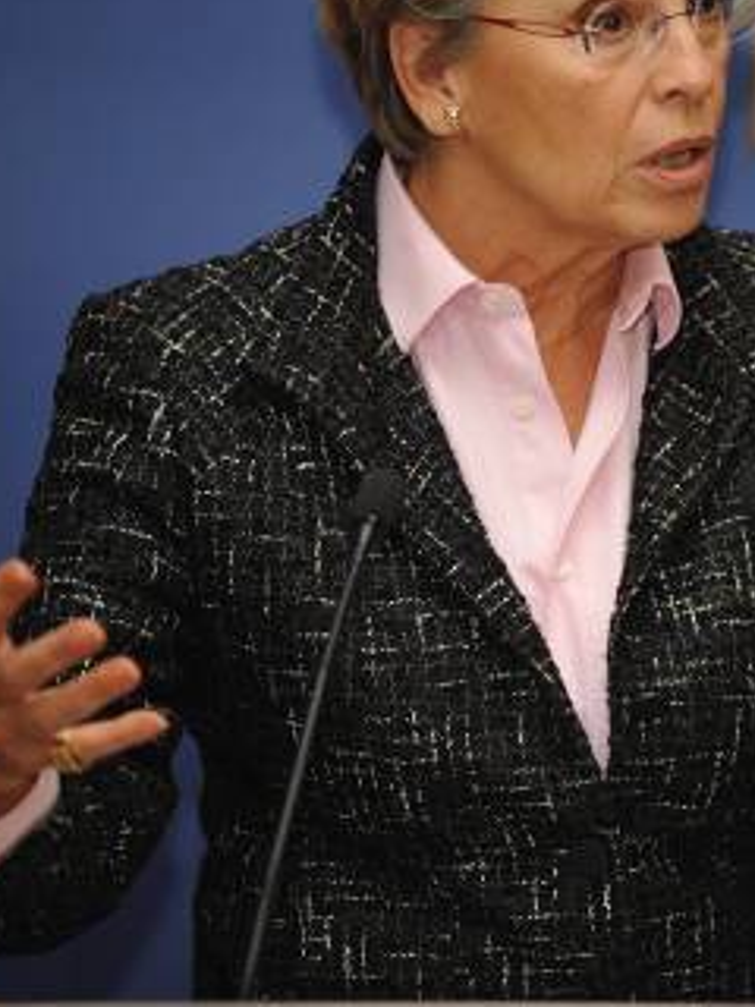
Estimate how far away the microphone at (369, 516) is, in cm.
378.0
